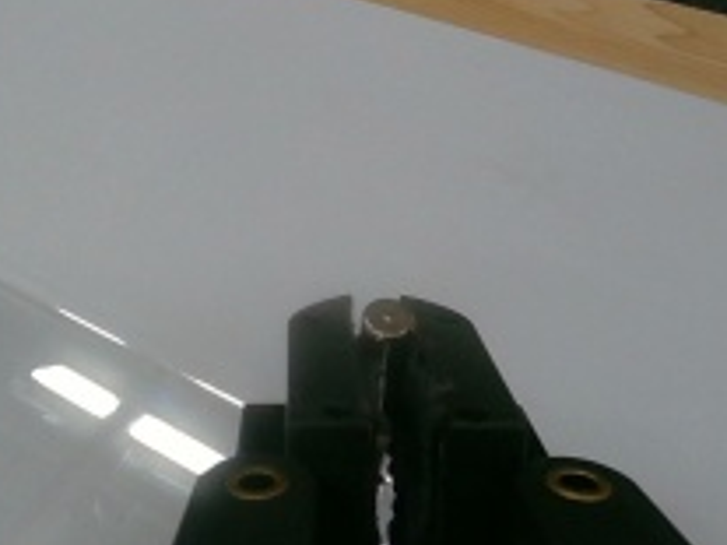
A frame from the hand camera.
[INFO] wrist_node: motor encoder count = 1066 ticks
Let me know the depth of the dull metal pin at column 388, row 321. Round it. Tell me briefly.
10 centimetres, roughly.
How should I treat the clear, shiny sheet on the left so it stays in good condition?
Handle it gently by its edges and keep hard or gritty things off it, so its glossy surface doesn't get scratched or smudged.
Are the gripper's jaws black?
Yes, the gripper's jaws are black.
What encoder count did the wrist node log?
The wrist node logged an encoder count of 1066 ticks.
Which is more close to camera, the spot at column 170, row 483 or the spot at column 472, row 36? Tell me briefly.
I'd say the spot at column 170, row 483.
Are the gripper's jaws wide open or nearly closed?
The jaws are nearly closed, with only a narrow gap between them.
